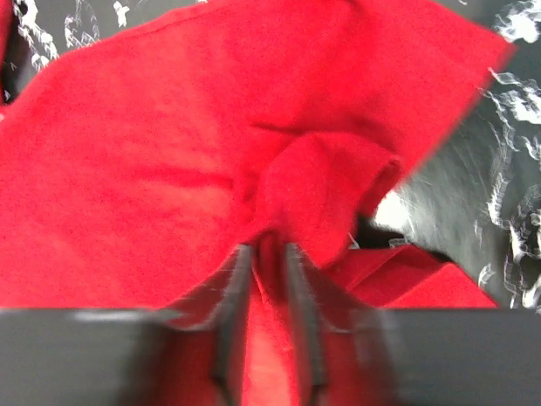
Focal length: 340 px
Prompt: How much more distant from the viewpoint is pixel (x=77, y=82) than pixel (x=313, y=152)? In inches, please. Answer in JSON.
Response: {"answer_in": 1.5}

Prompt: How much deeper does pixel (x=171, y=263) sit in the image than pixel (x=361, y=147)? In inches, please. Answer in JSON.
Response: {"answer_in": 1.9}

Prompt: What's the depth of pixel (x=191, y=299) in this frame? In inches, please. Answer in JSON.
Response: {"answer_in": 3.4}

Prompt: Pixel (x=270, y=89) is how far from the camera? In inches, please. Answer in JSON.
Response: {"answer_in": 8.5}

